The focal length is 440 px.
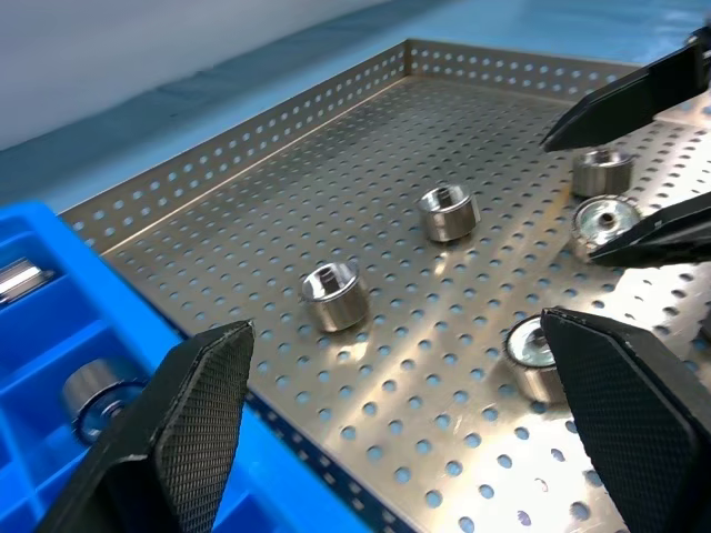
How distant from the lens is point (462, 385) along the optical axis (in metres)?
0.213

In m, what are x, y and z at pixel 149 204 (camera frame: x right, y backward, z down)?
(-0.165, -0.349, -0.051)

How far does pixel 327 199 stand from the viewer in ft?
1.148

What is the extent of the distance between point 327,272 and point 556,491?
159 mm

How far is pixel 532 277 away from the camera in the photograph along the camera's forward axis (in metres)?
0.263

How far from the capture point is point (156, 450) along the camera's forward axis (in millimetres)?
60

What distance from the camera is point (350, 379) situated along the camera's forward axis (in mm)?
225

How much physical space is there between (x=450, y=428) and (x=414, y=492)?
3.3cm

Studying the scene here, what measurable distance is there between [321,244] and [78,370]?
0.554 feet

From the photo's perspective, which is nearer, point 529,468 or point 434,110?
point 529,468

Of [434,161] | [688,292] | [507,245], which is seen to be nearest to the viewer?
[688,292]

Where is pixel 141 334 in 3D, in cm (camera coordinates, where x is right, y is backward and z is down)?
(-8.7, -17.7, 2.7)

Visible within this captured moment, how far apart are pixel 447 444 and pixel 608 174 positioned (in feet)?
0.736

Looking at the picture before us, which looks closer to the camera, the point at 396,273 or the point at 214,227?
the point at 396,273

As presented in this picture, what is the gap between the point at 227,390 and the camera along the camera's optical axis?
0.085 m

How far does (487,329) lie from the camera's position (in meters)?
0.237

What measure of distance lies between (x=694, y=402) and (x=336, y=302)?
19.0cm

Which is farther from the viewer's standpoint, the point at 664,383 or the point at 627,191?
the point at 627,191

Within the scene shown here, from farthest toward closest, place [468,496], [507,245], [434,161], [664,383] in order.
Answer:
[434,161] > [507,245] > [468,496] > [664,383]

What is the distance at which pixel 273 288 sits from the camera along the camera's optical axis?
0.930ft

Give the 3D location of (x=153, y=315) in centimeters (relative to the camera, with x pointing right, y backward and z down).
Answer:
(-8.5, -18.4, 2.0)

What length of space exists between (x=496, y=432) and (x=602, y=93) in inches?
6.94

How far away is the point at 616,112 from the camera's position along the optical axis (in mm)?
224
